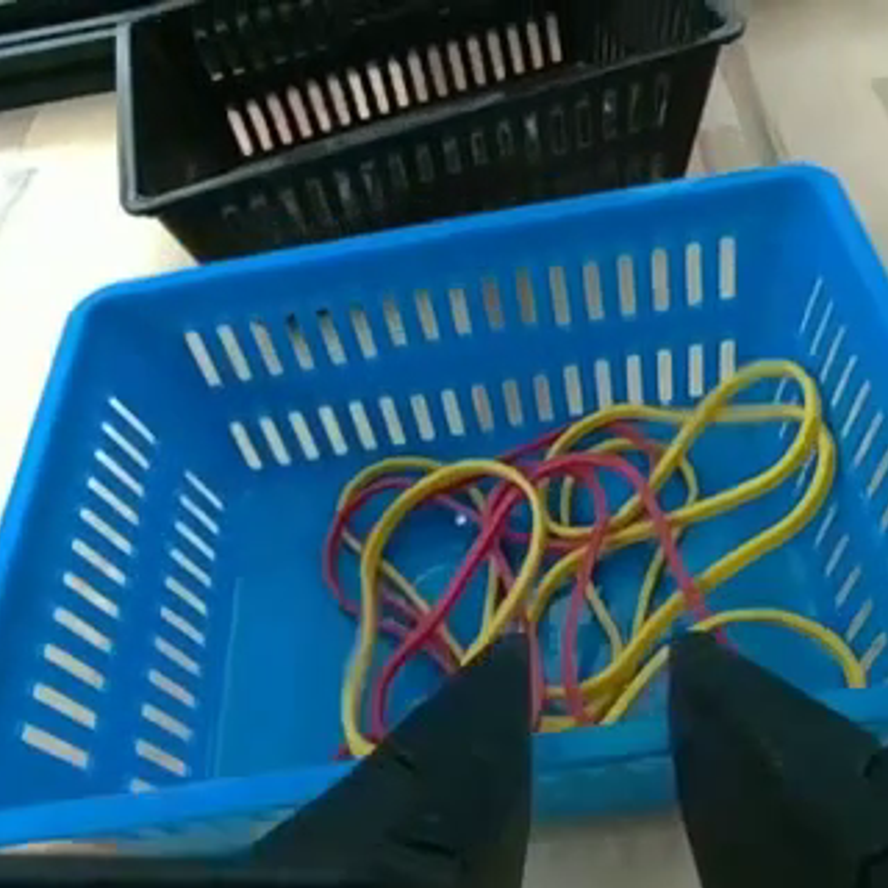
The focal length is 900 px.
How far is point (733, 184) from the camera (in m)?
0.171
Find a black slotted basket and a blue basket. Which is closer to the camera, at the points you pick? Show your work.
Black slotted basket: at (242, 73), depth ≈ 28.7 cm
Blue basket: at (267, 370), depth ≈ 19.6 cm
Compare the depths: 19.6 < 28.7
Closer: blue basket
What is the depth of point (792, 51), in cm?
30.6
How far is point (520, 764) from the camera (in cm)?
7.9
